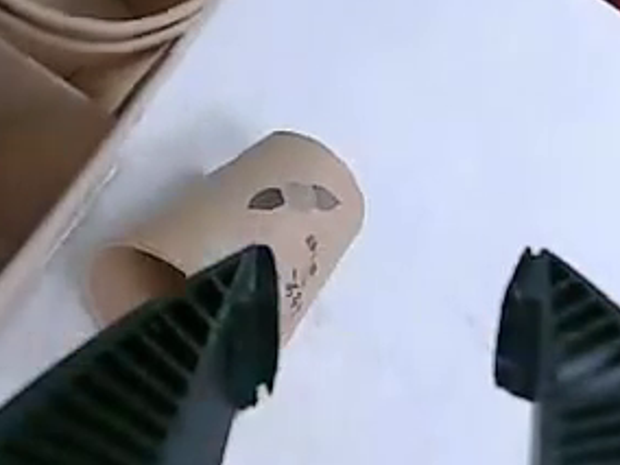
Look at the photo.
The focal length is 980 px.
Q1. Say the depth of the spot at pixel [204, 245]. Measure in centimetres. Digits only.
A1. 30.7

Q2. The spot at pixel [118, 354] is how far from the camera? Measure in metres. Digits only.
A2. 0.112

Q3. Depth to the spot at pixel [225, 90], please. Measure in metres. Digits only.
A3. 0.414

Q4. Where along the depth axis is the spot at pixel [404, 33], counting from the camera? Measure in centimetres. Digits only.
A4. 46.4

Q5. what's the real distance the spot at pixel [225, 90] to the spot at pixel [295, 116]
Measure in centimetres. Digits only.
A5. 3.3

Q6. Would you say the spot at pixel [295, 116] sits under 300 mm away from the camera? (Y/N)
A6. N.

